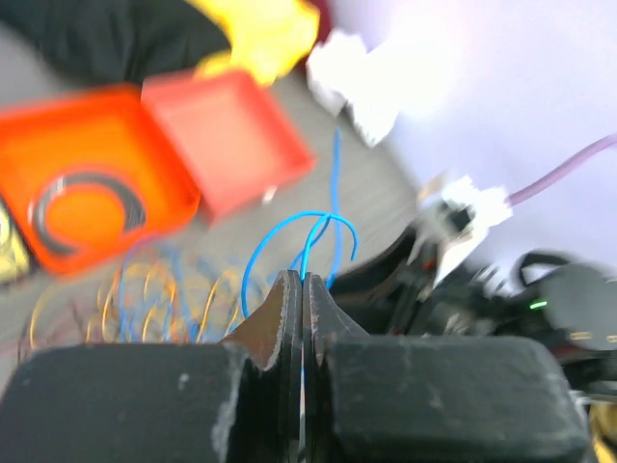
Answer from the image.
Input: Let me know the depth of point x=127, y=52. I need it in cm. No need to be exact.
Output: 50
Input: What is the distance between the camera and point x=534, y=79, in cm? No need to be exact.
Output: 60
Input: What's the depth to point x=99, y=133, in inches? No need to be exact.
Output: 20
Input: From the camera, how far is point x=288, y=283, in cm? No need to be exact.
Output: 12
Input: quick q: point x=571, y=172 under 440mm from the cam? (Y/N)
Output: N
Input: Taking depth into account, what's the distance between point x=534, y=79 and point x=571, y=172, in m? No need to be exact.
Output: 0.16
